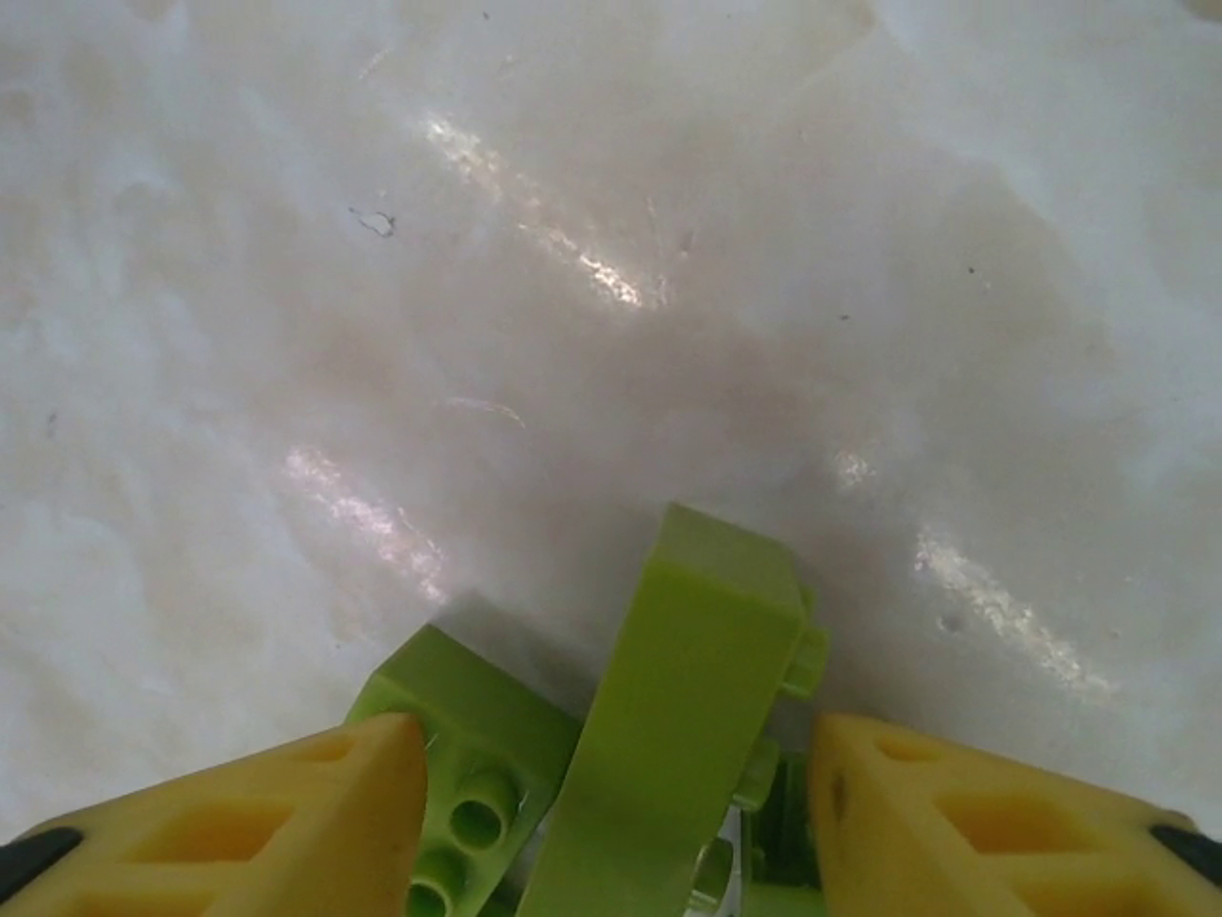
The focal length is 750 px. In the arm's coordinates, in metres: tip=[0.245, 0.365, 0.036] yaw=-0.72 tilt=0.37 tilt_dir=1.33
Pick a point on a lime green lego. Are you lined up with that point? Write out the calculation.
Lime green lego: pixel (718, 639)
Where the gripper would land: (616, 750)
Offset right in the picture ≈ 0.012 m
Offset up in the picture ≈ 0.016 m
Picture right, in the arm's axes = (cos(yaw), sin(yaw)) = (cos(-0.72), sin(-0.72)) = (0.752, -0.659)
Picture up, in the arm's axes = (-sin(yaw), cos(yaw)) = (0.659, 0.752)
Move = offset right × picture right + offset up × picture up = 0.012 × (0.752, -0.659) + 0.016 × (0.659, 0.752) = (0.020, 0.004) m
Target = tip + move = (0.245, 0.365) + (0.020, 0.004) = (0.265, 0.369) m
Length of the move = √(0.020² + 0.004²) = 0.02040 m
Lined up (within 0.02 m)? 0.02040 ≥ 0.02, so no
